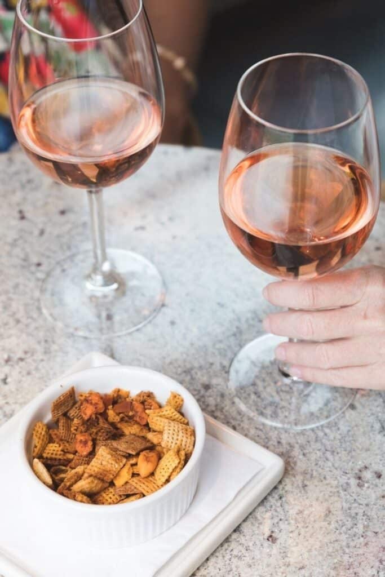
What's the camera's distance to the second wine glass at pixel column 297, row 203? Tell me briefly.
=> Approximately 0.705 m.
How far away does the surface at column 162, row 388 sit from the point where this was shot? Tell me briefly.
=> Depth: 0.744 m.
Please identify which of the wine glass stem at pixel column 98, row 245 and the chex mix is nearest the camera. Tell me briefly.
=> I'd say the chex mix.
What is the depth value of the wine glass base at pixel column 282, row 390? Tell me briefly.
=> It's 0.808 m away.
Depth estimate for the white ramekin, please. Tell me briefly.
=> Close to 0.678 m.
Need depth of the surface at column 110, row 342 from the camera. Tell me briefly.
=> 0.834 m from the camera.
